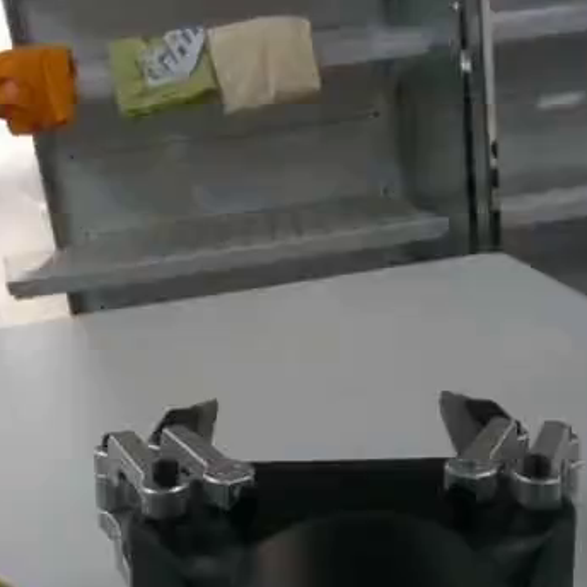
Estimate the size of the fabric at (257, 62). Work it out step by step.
Actual size ≈ 18.9 cm
Opposite edges: (215, 72), (313, 51)
Size in the image = sqrt((313 - 215)^2 + (72 - 51)^2) = 100 px
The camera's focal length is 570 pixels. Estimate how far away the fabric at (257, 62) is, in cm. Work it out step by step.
Distance = focal length * actual size / size in the image = 570 * 18.9 / 100 = 107.7 cm
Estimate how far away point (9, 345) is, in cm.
55.6
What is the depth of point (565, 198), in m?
1.22
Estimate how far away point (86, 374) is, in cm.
45.7
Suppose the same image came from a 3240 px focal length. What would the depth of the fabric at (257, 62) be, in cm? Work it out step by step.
Distance = focal length * actual size / size in the image = 3240 * 18.9 / 100 = 612.4 cm
